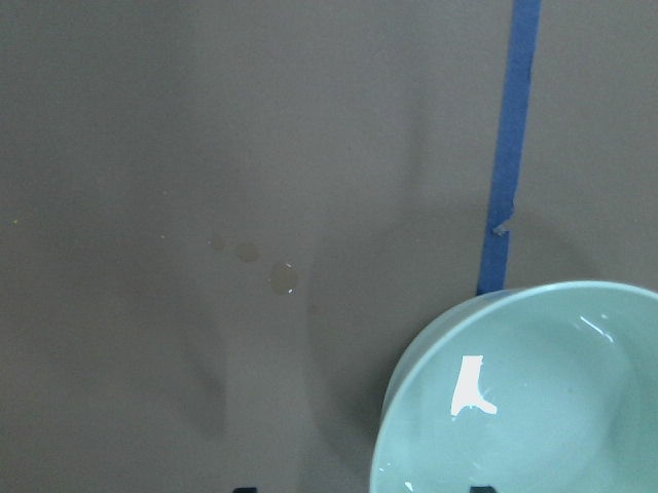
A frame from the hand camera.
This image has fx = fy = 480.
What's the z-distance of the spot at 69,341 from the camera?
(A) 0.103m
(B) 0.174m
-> (B) 0.174m
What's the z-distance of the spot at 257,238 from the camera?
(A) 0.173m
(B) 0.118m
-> (A) 0.173m
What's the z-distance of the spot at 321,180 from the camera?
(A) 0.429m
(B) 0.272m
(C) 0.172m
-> (C) 0.172m
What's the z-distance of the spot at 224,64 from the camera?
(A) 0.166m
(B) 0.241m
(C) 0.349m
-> (A) 0.166m
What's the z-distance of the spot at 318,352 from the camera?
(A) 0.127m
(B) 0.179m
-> (B) 0.179m
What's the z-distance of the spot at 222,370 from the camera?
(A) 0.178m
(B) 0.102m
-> (A) 0.178m
